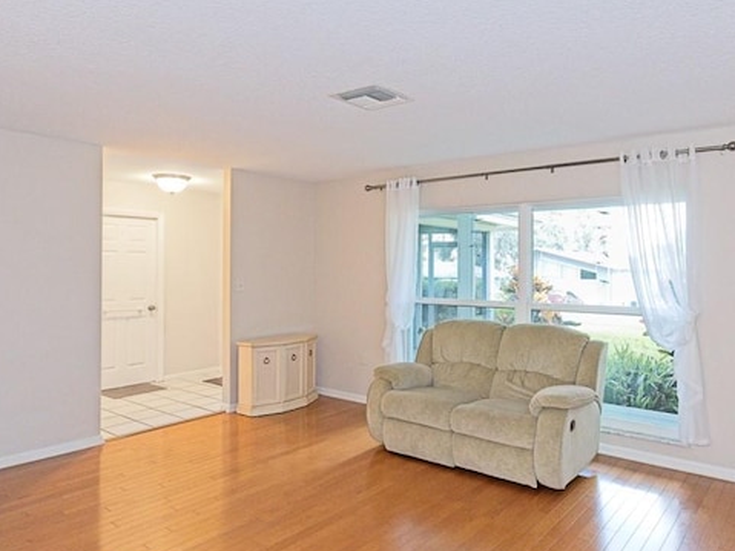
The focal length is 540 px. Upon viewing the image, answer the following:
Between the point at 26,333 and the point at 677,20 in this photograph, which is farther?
the point at 26,333

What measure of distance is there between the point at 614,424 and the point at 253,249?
378cm

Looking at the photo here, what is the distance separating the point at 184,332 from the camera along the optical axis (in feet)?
23.6

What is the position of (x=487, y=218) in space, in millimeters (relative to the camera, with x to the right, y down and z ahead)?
(1115, -529, 4910)

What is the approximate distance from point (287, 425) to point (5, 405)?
2132mm

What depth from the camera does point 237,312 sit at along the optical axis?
5557 millimetres

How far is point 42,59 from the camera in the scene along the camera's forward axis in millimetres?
2629

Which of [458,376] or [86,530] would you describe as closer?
[86,530]

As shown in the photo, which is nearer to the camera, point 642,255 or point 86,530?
point 86,530

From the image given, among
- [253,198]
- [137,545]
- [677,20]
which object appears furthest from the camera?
[253,198]

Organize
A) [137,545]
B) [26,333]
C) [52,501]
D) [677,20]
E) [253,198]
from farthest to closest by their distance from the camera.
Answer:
1. [253,198]
2. [26,333]
3. [52,501]
4. [137,545]
5. [677,20]

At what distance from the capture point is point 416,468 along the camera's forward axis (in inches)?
153

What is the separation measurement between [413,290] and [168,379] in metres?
3.57

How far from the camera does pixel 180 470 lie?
394cm

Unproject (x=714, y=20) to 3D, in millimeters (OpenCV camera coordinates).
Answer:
(1378, -1012, 2019)

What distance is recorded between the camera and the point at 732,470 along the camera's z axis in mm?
3540

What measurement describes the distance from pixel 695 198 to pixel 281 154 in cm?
328

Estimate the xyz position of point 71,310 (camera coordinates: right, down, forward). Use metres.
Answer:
(-2.33, 0.27, 4.43)

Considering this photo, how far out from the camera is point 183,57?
255 cm

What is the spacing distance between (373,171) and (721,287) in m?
3.32

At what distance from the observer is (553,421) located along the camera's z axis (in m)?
3.30

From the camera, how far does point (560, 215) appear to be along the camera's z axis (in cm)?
445

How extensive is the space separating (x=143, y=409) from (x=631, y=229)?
4877 mm
